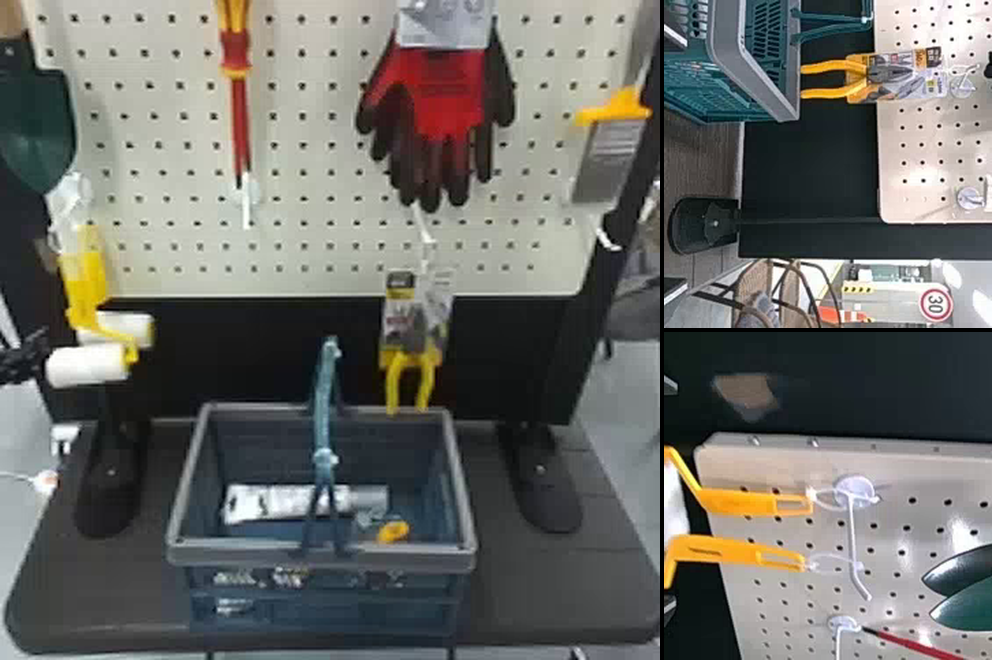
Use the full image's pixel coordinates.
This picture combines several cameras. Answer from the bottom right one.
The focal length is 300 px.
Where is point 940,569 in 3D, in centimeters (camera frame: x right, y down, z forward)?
(6.8, 4.4, 18.0)

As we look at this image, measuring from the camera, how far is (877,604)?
32.2cm

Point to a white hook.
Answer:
[854,569]

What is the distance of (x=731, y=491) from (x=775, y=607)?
167 millimetres

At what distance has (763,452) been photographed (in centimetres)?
23.9

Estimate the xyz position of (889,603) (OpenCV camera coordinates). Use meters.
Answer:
(0.066, 0.115, 0.319)

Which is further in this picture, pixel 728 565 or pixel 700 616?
pixel 700 616

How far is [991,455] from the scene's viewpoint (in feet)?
0.780

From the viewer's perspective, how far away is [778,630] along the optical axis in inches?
14.17

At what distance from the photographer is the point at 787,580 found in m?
0.314

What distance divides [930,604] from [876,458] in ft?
0.587

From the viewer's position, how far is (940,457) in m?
0.234

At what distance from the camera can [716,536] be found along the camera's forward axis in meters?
0.290

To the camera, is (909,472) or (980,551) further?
(909,472)

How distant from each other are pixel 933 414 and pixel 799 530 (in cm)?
15.7

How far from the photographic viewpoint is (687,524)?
27.6cm

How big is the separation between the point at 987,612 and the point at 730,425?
0.253 meters

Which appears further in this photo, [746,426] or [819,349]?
[746,426]
